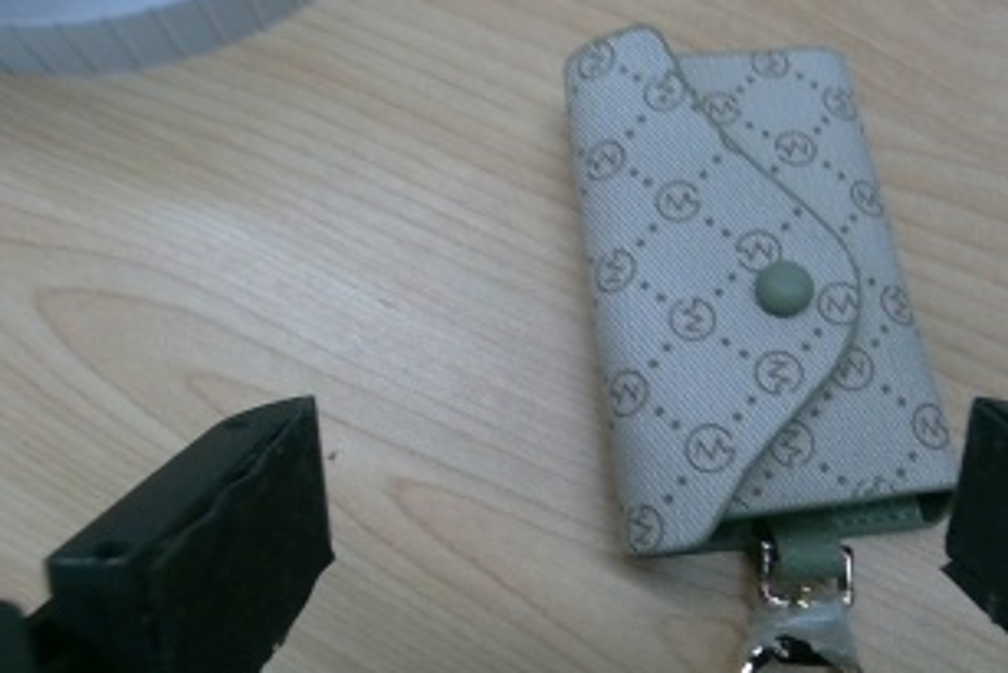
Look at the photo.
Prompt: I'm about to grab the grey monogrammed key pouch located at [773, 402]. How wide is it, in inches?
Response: Best guess: 2.3in.

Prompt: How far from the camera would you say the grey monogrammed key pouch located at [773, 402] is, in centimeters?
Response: Maybe 12.4cm.

